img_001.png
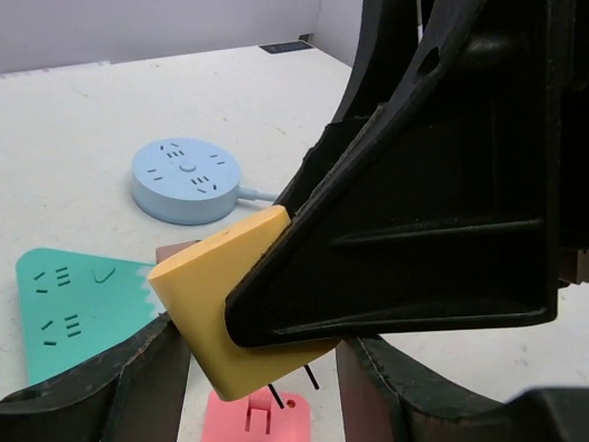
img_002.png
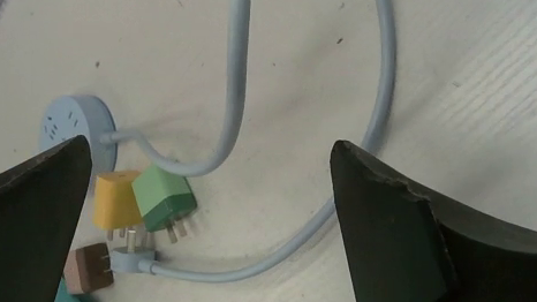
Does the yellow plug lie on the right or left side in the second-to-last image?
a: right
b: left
b
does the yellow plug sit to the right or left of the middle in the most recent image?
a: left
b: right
a
